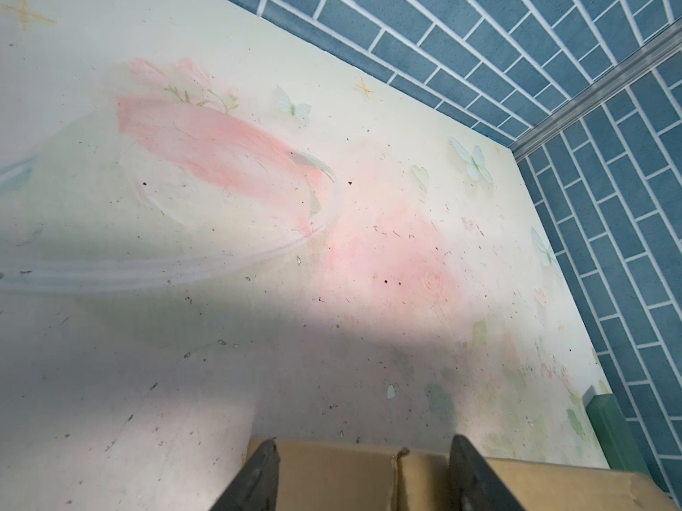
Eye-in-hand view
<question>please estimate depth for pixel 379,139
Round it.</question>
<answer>16 inches</answer>
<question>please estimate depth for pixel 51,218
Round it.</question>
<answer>7 inches</answer>
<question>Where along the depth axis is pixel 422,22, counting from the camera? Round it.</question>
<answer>18 inches</answer>
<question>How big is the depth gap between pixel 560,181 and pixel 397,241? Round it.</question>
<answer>13 inches</answer>
